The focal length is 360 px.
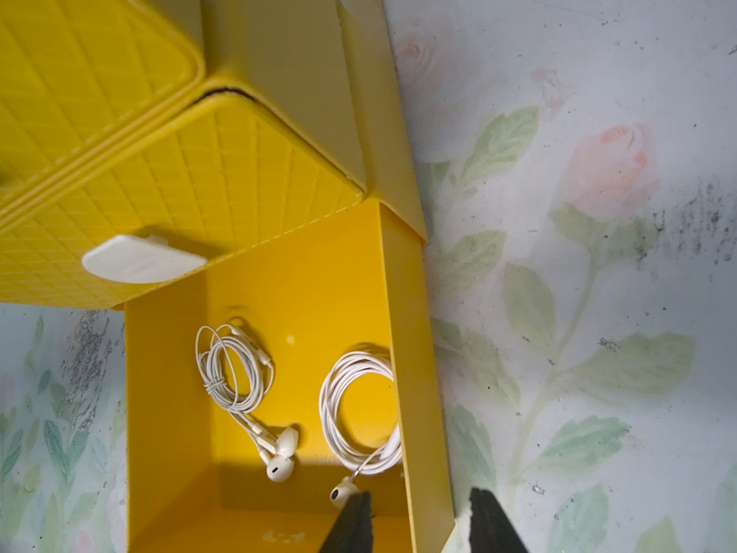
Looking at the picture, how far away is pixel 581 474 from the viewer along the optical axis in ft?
0.54

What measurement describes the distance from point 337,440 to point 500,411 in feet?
0.33

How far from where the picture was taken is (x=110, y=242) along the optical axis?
5.62 inches

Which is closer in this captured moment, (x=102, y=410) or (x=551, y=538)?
(x=551, y=538)

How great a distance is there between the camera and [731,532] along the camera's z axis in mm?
133

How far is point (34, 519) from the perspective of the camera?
1.269 feet

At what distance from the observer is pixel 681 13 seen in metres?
0.18

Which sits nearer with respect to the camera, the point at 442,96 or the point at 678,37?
the point at 678,37

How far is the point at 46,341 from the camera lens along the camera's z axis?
43.3 centimetres

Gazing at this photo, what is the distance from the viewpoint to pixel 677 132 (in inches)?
6.68

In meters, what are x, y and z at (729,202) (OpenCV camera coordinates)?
(0.171, -0.033, 0.154)

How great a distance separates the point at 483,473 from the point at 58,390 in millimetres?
437

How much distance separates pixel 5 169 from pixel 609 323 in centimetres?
23.2

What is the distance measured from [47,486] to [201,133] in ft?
1.48

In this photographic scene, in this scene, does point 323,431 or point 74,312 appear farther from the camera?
point 74,312

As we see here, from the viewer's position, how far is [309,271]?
26.2 cm

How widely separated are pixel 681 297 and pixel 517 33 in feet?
0.56

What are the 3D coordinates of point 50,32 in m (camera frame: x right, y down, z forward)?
(-0.060, -0.043, 0.081)

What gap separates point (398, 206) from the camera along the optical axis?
0.18 meters

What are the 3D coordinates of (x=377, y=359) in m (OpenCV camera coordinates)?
(0.007, 0.048, 0.220)

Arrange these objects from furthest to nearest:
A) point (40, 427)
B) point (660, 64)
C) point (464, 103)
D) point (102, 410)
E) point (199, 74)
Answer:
1. point (40, 427)
2. point (102, 410)
3. point (464, 103)
4. point (660, 64)
5. point (199, 74)

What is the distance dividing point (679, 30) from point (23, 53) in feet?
0.85

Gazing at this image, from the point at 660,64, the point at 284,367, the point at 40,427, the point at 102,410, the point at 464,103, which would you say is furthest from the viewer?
the point at 40,427
